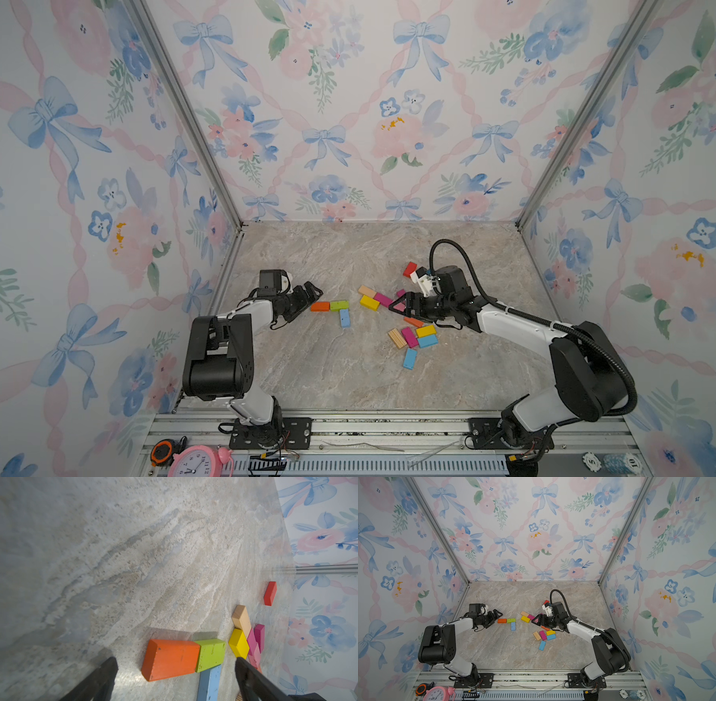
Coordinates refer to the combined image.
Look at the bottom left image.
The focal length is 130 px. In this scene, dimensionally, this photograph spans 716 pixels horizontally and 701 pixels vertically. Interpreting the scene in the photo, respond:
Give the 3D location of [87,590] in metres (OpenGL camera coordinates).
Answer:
(-0.058, 0.000, -0.082)

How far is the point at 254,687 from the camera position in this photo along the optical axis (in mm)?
72

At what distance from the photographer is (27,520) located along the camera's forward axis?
0.207ft

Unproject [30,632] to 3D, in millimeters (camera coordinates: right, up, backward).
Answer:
(-78, -21, -67)

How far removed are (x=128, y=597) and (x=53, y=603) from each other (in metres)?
0.04

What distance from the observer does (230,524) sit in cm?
18.6

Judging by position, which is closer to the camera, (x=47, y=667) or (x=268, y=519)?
(x=47, y=667)

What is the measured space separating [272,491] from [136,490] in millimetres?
365

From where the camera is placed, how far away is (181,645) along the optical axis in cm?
12.1

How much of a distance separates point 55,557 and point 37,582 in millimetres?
15

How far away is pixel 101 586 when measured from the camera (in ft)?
0.28

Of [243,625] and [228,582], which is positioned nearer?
[228,582]

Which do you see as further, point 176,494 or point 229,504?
point 229,504

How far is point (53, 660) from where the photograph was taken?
0.07m

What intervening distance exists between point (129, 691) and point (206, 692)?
104 mm

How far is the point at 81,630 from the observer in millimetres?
81

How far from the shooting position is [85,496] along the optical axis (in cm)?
7.7
